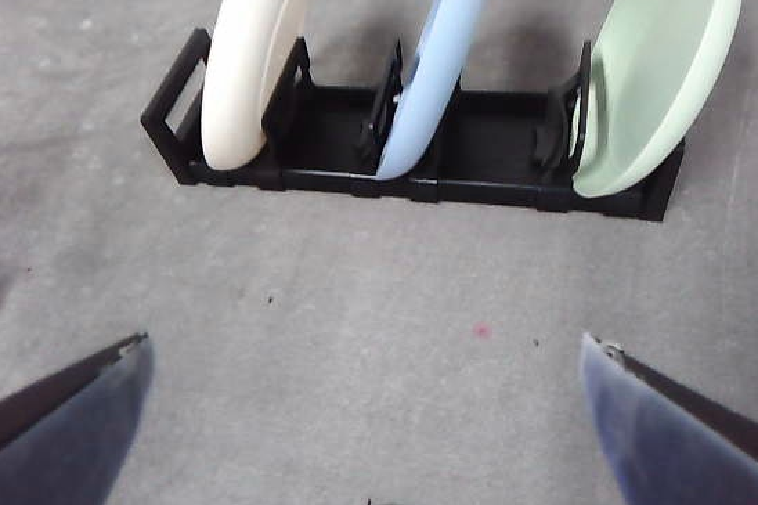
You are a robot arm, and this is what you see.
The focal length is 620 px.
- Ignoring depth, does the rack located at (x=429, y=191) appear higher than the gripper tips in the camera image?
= yes
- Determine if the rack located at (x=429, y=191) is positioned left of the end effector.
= no
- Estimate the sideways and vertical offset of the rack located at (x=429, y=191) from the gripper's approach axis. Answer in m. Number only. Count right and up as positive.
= [0.038, -0.076]
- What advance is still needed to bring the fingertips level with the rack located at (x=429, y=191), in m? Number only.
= 0.353
